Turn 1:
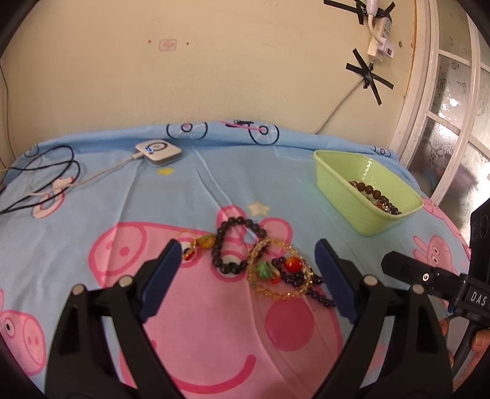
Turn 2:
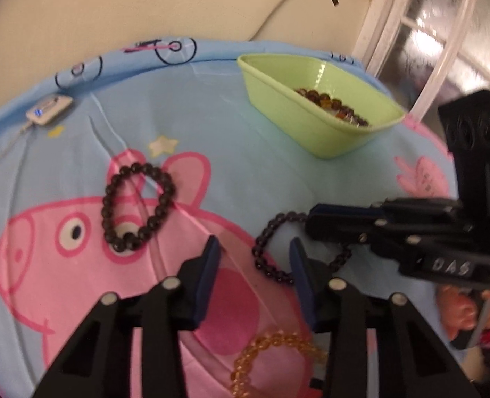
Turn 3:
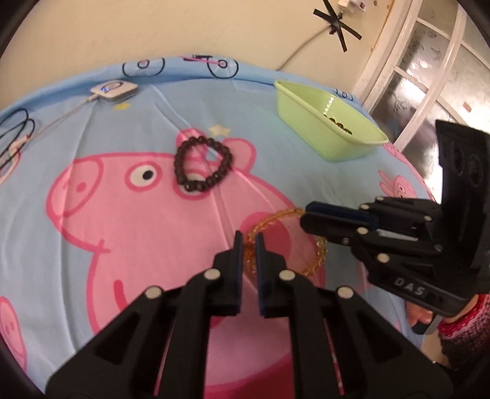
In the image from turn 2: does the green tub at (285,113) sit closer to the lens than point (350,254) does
No
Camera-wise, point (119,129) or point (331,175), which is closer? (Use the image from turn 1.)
Point (331,175) is nearer.
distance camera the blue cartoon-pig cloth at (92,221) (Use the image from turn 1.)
0.166 m from the camera.
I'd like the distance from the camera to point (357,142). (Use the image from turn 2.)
That's 0.177 m.
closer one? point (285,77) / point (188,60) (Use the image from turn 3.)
It's point (188,60).
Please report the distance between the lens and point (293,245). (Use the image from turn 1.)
Point (293,245) sits about 0.192 m away.
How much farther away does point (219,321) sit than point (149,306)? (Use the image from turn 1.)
Roughly 0.058 m farther from the camera.
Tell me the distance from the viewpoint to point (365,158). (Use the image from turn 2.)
0.210 m.
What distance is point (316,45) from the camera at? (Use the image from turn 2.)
Point (316,45) sits about 0.418 m away.
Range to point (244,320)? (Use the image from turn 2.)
0.104 m.
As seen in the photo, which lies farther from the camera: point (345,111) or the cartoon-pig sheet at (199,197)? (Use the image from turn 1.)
point (345,111)
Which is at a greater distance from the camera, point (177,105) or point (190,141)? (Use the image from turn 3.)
It's point (177,105).
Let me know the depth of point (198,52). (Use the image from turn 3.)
I'd estimate 0.295 m.
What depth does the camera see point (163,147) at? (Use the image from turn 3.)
It's about 0.171 m away.
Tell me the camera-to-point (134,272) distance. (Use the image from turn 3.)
0.096 m, roughly.
